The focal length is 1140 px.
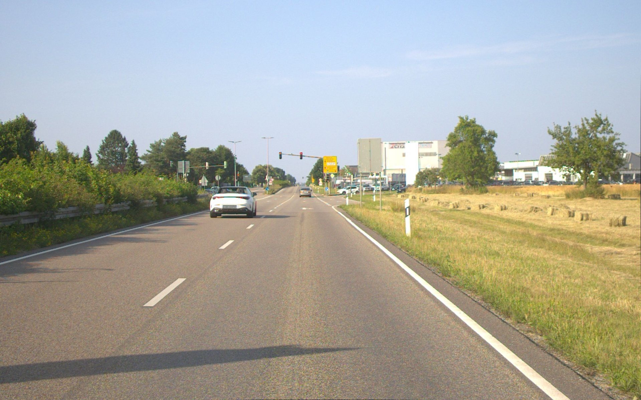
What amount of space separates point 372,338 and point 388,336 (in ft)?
0.63

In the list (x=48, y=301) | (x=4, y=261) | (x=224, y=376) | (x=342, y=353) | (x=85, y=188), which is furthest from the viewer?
(x=85, y=188)

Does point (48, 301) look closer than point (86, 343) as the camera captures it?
No

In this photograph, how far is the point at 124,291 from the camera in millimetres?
15576

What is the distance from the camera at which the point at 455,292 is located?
15.7 m

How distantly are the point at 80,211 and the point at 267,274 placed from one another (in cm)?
1541

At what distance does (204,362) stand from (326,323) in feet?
9.35

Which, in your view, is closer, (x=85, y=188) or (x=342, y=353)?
(x=342, y=353)

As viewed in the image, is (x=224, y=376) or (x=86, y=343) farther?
(x=86, y=343)

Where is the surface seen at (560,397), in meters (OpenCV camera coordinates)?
(1.71, 1.42, 8.10)

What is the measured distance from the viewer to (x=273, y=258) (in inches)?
884

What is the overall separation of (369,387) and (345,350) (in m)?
1.94

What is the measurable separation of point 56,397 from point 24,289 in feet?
26.5

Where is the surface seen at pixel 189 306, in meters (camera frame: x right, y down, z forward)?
(-1.55, 1.32, 13.73)

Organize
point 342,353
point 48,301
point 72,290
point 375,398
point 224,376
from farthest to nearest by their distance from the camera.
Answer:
point 72,290 → point 48,301 → point 342,353 → point 224,376 → point 375,398

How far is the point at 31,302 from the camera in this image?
46.1ft

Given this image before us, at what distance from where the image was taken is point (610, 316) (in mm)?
12872

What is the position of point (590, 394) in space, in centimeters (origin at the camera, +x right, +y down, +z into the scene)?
(194, 141, 817)

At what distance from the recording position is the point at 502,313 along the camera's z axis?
45.0ft

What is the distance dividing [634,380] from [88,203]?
87.0 ft

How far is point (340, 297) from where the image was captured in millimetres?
15006

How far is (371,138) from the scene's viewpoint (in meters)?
68.0

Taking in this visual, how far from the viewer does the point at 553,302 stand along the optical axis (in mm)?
14253
